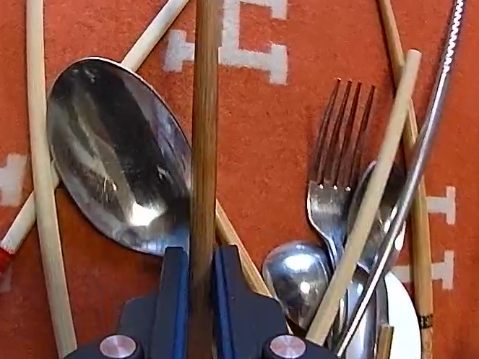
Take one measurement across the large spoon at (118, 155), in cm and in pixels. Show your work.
Real span ≈ 5.4 cm
Opposite edges: (118, 65), (118, 243)
Span in pixels = 243 − 65 = 178 px
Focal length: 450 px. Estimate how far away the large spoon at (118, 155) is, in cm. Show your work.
Distance = focal length × real span / span in pixels = 450 × 5.4 / 178 = 13.7 cm
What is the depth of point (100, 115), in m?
0.13
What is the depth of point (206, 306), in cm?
11.5
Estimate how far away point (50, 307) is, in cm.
12.5
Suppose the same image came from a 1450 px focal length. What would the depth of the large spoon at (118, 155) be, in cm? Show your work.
Distance = focal length × real span / span in pixels = 1450 × 5.4 / 178 = 44.0 cm
